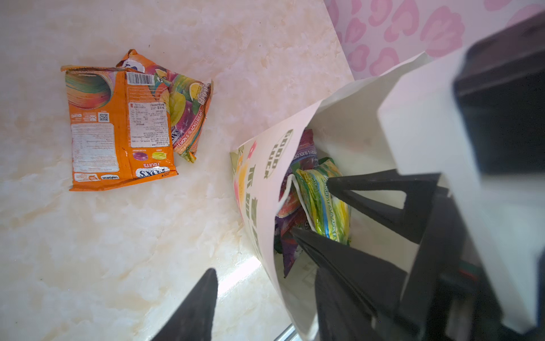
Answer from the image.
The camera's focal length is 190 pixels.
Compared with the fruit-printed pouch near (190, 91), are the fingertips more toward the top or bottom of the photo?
Bottom
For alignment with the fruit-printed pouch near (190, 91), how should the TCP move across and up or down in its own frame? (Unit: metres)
Left 0.113 m / up 0.057 m
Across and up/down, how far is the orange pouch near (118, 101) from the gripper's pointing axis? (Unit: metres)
Left 0.196 m / up 0.050 m
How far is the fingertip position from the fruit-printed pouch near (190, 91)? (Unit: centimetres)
Around 28.7 cm
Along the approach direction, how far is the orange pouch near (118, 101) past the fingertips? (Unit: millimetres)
Around 212 mm
